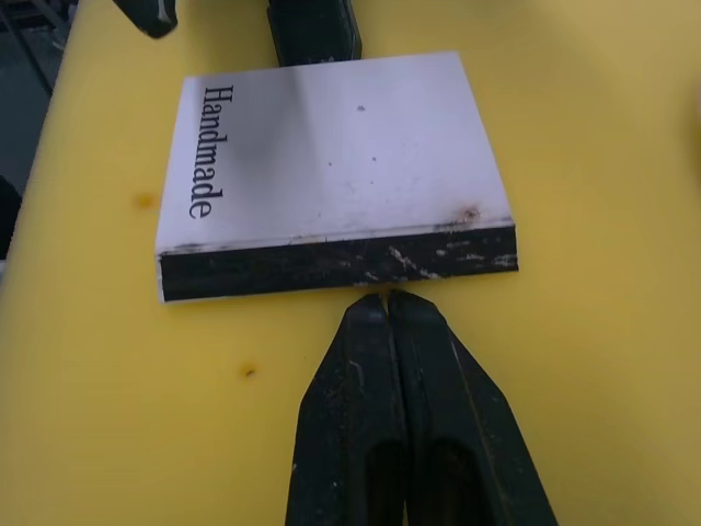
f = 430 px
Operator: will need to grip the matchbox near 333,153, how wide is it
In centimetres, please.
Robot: Around 8.4 cm, I'd say.
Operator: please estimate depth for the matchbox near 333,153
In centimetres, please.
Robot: I'd estimate 10.8 cm.
